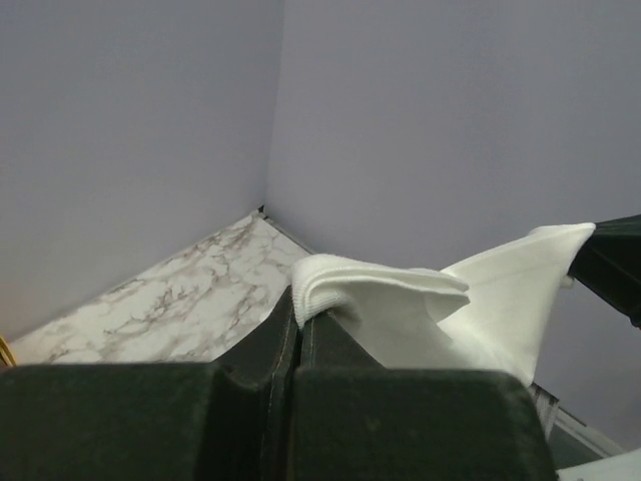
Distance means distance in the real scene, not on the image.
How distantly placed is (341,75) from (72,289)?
0.655m

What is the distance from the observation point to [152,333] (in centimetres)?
75.1

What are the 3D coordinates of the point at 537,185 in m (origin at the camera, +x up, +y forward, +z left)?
(0.097, 0.635, -0.349)

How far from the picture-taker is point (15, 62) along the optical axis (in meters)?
0.478

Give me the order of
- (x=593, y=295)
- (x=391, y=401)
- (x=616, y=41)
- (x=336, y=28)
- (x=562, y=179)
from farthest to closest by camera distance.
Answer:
(x=336, y=28), (x=593, y=295), (x=562, y=179), (x=616, y=41), (x=391, y=401)

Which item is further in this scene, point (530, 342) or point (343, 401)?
point (530, 342)

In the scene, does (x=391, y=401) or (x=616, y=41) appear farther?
(x=616, y=41)

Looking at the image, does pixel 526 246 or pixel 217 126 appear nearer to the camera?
pixel 526 246

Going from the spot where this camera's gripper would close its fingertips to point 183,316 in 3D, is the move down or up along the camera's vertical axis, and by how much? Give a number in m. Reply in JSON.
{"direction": "down", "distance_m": 0.125}

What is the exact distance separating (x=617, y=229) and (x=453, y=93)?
0.450m

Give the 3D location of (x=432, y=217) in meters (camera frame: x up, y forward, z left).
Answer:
(0.055, 0.784, -0.218)

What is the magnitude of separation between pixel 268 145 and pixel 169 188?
11.10 inches

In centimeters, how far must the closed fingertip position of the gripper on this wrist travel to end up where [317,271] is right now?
2.8

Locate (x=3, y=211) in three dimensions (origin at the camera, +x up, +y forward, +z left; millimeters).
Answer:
(48, 563, 464)

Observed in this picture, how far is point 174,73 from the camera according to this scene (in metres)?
0.654

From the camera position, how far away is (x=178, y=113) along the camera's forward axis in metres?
0.706

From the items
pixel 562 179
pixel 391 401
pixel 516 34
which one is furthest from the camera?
pixel 562 179

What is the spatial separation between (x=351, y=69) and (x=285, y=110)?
0.670ft

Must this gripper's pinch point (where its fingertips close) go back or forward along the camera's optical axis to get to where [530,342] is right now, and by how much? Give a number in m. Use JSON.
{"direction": "forward", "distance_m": 0.126}

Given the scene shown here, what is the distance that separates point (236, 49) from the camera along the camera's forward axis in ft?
2.387

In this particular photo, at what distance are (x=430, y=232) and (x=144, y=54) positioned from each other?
0.598 m

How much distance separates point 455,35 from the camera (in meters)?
0.604

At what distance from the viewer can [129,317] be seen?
2.511 ft

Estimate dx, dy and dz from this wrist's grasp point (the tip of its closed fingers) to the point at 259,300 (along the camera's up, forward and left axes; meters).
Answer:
(-0.101, 0.706, 0.131)

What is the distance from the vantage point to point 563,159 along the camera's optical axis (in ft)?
1.957

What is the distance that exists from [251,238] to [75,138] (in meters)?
0.469

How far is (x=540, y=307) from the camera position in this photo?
0.279m
